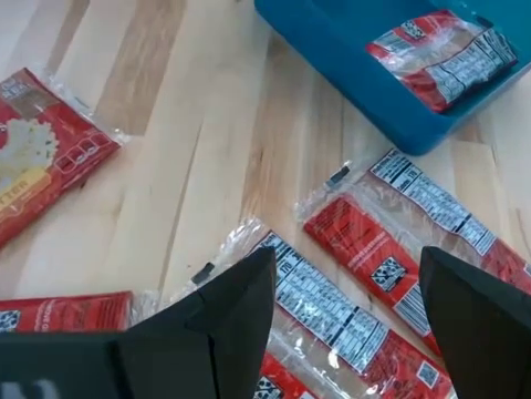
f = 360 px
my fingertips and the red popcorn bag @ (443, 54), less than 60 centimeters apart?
Yes

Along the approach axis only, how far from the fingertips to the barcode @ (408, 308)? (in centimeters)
10.3

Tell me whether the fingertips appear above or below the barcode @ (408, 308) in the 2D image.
Above

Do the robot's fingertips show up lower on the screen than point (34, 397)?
No

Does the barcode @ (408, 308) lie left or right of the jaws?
right

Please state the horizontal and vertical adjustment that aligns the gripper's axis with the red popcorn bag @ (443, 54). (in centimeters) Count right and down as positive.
[10.8, -6.8]

